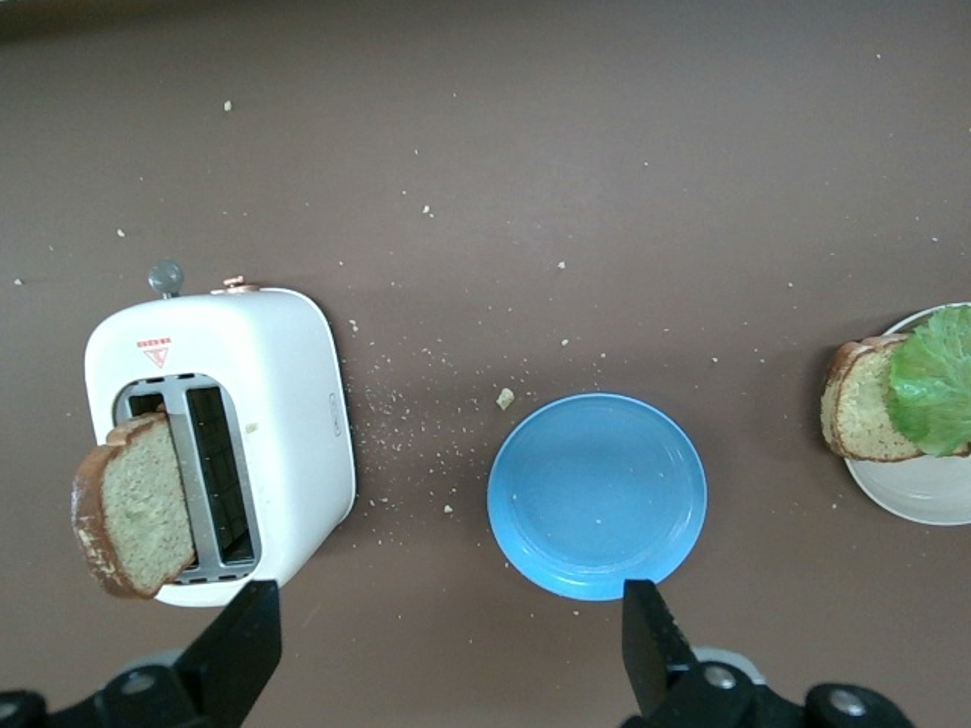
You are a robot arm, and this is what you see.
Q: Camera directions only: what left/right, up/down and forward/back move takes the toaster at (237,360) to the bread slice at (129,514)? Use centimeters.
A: left by 5.3, down by 9.5, back by 3.2
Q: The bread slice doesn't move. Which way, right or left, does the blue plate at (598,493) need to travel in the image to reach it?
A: left
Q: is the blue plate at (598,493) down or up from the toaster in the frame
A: down
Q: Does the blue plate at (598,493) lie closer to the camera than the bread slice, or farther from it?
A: farther
